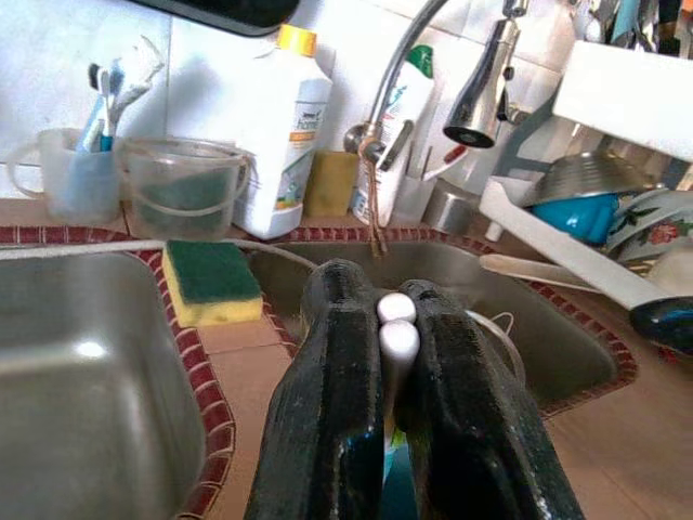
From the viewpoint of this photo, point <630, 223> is 626 mm away.
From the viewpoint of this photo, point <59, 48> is 409 mm away.
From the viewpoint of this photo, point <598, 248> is 676 mm away.
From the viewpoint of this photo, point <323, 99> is 480 mm away.
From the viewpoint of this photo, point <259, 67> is 446 mm away.
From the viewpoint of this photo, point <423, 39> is 591 mm away.
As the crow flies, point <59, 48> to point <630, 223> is 731 mm.
